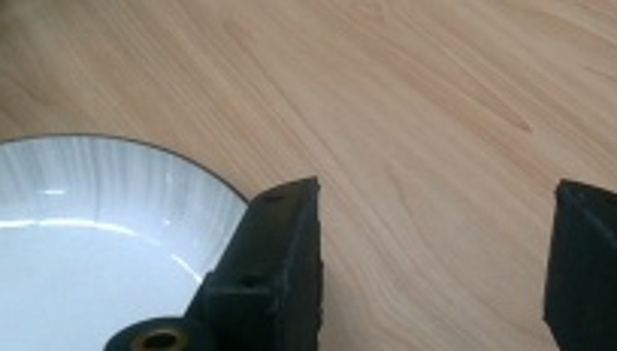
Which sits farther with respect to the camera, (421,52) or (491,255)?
(421,52)

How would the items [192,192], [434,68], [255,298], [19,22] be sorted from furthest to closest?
1. [19,22]
2. [434,68]
3. [192,192]
4. [255,298]

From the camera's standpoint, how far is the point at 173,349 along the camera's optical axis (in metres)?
0.070

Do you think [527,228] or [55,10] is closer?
[527,228]

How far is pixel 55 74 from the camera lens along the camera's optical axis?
1.039ft

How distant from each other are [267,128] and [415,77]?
0.231 feet

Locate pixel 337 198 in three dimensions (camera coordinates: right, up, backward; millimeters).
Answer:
(12, -9, -259)

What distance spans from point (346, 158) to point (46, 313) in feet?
0.406

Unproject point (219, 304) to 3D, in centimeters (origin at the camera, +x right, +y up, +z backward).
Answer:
(-1.0, -1.4, -7.5)

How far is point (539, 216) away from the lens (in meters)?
0.245

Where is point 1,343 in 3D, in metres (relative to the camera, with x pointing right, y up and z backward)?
(-0.101, -0.056, -0.226)

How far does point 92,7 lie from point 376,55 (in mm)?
147

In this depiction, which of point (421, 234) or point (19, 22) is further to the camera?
point (19, 22)

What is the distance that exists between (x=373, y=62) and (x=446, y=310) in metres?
0.126

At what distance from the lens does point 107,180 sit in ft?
0.786

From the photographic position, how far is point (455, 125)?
0.275 meters

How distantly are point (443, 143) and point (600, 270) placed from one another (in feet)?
0.623

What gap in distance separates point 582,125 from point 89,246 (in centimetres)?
20.0

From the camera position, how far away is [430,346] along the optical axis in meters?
0.219

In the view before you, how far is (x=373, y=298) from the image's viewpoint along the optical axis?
232 millimetres

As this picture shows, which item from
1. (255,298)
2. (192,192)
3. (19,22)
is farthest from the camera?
(19,22)

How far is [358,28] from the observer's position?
316 millimetres

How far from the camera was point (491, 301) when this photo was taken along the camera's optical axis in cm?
22.6
